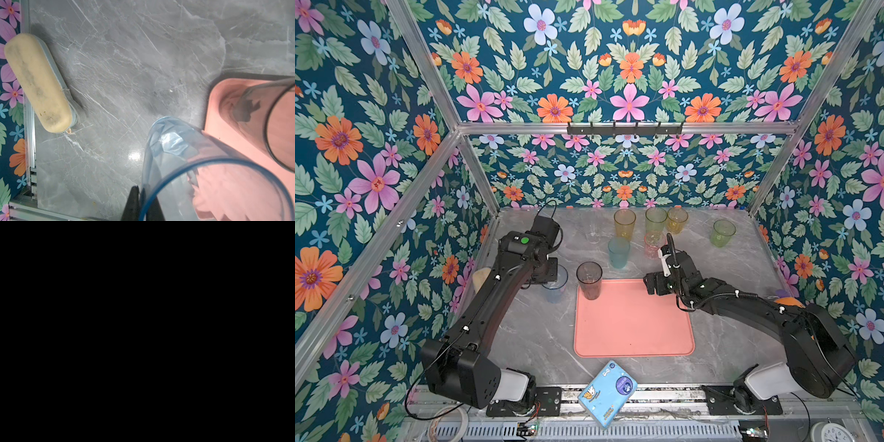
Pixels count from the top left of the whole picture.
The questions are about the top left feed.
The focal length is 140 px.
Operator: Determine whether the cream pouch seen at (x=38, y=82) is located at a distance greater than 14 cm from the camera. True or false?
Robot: True.
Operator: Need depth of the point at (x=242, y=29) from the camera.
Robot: About 24.4 cm.
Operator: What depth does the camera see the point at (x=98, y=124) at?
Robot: About 29.6 cm.
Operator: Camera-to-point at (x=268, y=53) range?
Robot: About 24.4 cm.
